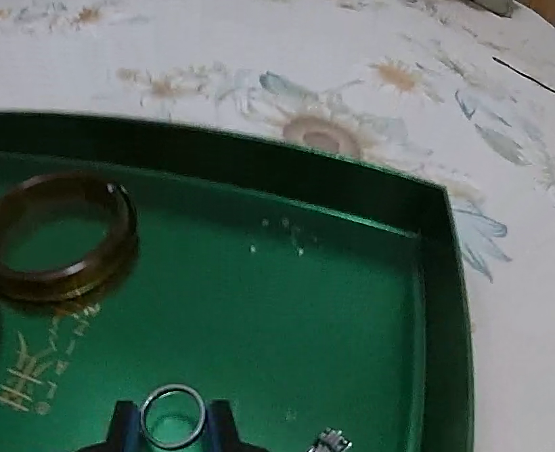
Question: Estimate the extra distance from the camera to the spot at pixel (325, 90) compared with the spot at pixel (350, 252). Report lengths in mm.
Answer: about 138mm

Question: The spot at pixel (453, 278) is how far from the camera in mm?
Answer: about 155mm

Question: As seen in the photo, which lies farther from the camera: the spot at pixel (383, 32) or the spot at pixel (87, 40)?
Answer: the spot at pixel (383, 32)

Question: Which object has the greater depth, the spot at pixel (81, 428) or the spot at pixel (165, 25)?
Answer: the spot at pixel (165, 25)

